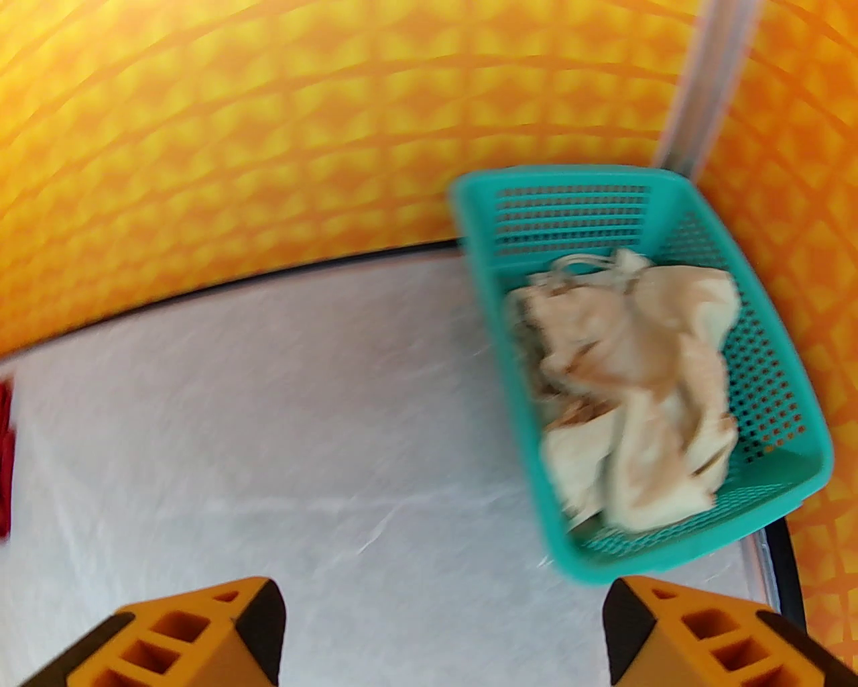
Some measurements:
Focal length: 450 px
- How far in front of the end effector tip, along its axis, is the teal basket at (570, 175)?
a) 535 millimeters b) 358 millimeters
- b
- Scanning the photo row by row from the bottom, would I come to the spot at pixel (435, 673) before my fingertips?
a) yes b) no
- a
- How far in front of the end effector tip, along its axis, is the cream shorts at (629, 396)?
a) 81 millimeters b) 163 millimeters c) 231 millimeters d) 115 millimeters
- b
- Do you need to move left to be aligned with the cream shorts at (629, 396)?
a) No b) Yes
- a
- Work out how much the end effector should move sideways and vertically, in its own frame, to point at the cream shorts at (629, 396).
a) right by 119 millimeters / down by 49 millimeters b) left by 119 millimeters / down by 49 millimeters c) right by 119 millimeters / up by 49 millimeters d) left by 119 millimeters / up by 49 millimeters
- a
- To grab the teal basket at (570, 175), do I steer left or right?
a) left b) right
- b
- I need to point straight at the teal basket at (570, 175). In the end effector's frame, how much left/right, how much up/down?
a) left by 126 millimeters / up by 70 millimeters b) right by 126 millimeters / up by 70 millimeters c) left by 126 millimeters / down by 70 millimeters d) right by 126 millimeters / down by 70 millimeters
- b
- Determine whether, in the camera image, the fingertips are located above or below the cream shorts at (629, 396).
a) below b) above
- a
